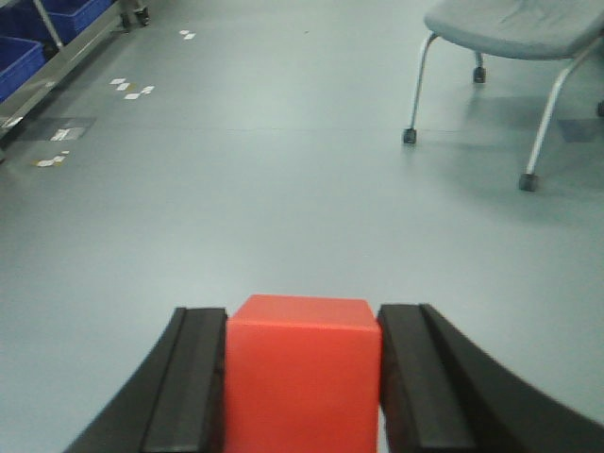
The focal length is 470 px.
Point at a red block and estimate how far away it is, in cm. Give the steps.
Position in the image: (303, 358)
Edge pixels: (226, 374), (378, 374)
Size in pixels = 378 − 226 = 152 px
Real size ≈ 2.8 cm
Depth = focal length × real size ÷ size in pixels = 470 × 2.8 ÷ 152 = 8.7 cm
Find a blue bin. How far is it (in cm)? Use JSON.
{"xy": [22, 58], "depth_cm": 211.0}
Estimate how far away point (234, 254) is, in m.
1.411
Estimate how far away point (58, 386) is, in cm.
113.8
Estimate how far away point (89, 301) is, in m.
1.351
